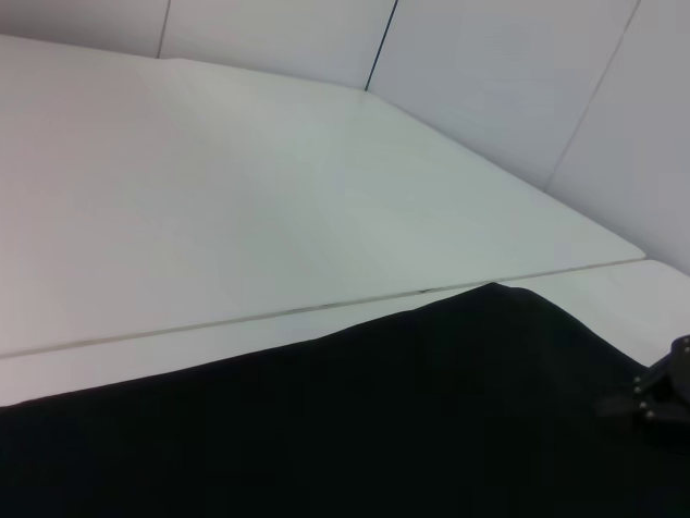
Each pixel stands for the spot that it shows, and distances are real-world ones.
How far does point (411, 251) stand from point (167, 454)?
1.192 feet

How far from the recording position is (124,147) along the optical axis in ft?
1.979

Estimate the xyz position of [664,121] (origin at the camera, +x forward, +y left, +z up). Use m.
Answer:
(0.887, -0.420, 0.181)

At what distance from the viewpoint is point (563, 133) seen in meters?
0.984

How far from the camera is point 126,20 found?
88.9cm

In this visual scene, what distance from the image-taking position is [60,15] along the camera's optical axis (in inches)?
32.77

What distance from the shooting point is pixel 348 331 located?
1.473 feet

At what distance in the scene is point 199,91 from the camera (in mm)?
841

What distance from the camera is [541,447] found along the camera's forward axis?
406mm

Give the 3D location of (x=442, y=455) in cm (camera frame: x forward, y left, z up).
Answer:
(36.9, -5.4, -10.9)

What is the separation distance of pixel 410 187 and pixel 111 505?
58.5 cm

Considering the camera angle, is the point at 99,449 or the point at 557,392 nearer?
the point at 99,449

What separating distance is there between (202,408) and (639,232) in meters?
0.765

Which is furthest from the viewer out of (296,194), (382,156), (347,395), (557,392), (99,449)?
(382,156)

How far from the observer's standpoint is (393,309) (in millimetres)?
503

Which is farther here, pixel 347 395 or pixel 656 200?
pixel 656 200

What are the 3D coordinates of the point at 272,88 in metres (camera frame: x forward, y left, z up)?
(0.988, 0.107, 0.253)

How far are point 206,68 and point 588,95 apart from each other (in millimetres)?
544

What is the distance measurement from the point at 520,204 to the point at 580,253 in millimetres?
129

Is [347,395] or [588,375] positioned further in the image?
[588,375]

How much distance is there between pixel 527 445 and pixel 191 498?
21.3 cm

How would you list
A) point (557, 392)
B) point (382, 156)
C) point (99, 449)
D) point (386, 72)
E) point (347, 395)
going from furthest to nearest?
point (386, 72) > point (382, 156) > point (557, 392) > point (347, 395) > point (99, 449)

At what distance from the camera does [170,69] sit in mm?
888
